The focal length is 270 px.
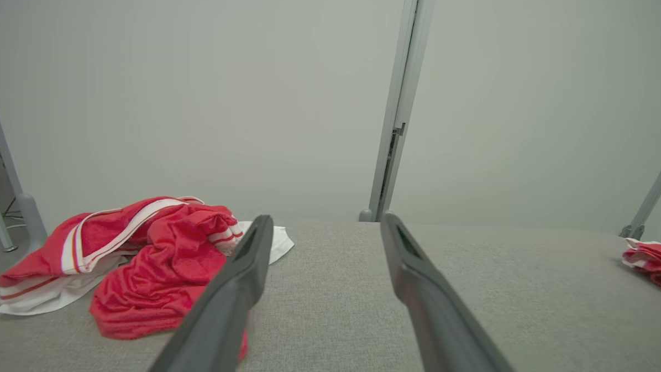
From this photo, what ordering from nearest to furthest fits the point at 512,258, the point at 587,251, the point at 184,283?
the point at 184,283 → the point at 512,258 → the point at 587,251

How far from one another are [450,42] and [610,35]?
0.457 metres

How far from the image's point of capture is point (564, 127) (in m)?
0.771

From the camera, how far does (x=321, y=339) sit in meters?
0.229

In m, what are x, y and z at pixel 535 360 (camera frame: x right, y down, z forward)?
(0.186, 0.157, 0.226)

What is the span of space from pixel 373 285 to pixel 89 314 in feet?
0.914

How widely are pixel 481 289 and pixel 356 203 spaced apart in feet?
1.655

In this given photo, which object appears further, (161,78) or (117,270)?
(161,78)

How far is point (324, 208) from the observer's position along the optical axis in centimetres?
79.2

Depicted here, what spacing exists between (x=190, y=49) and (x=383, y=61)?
0.444m

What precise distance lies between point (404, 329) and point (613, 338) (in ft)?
0.751

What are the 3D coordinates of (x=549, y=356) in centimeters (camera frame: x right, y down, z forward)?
(20.2, 15.7, 23.0)

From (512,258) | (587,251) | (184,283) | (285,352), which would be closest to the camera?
(285,352)

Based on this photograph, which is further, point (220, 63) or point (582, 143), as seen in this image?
point (582, 143)

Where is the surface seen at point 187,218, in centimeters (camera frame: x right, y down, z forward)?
(-13.8, 3.1, 26.1)

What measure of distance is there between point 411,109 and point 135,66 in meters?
0.664

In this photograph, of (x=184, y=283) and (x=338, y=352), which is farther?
(x=184, y=283)

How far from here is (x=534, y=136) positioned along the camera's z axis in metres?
0.773

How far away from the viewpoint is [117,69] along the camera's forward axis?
0.615 meters

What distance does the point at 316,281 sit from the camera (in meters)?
0.299

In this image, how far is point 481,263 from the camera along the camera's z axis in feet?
1.206

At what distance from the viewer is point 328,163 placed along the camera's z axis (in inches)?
29.43

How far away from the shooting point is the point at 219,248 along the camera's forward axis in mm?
294
